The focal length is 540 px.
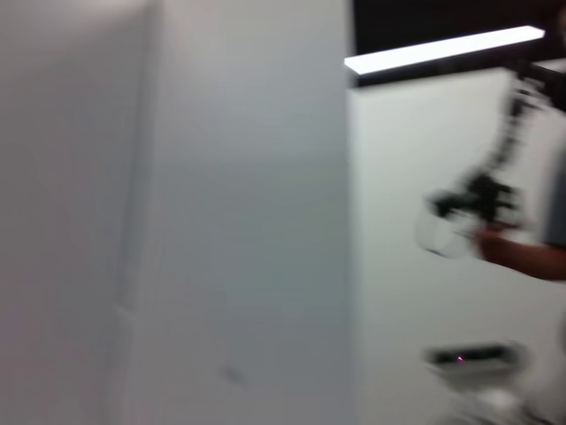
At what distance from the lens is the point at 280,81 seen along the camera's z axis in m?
1.012

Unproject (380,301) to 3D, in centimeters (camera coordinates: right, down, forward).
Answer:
(52.8, 44.2, 274.9)

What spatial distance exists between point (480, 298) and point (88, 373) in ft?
7.094

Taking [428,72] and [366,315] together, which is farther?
[428,72]

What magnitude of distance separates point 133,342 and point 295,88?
0.537 m

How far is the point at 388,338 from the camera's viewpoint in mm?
2664

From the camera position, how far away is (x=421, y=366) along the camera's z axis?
2.565 metres

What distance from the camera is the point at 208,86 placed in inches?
40.78

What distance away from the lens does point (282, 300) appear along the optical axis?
90.3 centimetres

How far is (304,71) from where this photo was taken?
100.9 cm

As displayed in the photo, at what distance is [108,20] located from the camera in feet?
3.173

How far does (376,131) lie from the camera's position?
3.133 metres

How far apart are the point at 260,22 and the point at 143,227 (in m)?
0.456

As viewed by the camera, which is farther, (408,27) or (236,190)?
(408,27)

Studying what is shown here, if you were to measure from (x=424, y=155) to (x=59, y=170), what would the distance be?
2.460 meters

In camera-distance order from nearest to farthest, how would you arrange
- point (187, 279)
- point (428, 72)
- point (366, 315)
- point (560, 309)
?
point (187, 279) < point (560, 309) < point (366, 315) < point (428, 72)

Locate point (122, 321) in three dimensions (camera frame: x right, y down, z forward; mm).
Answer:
(-261, 181, 915)
